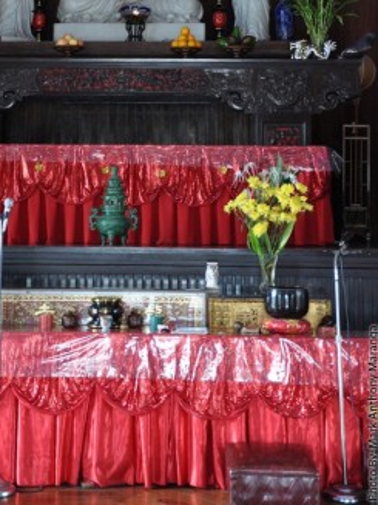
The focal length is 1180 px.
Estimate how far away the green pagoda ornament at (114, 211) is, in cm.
596.5
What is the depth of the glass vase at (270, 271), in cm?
537.5
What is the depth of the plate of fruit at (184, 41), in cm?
698.4
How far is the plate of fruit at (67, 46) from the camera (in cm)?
702.7
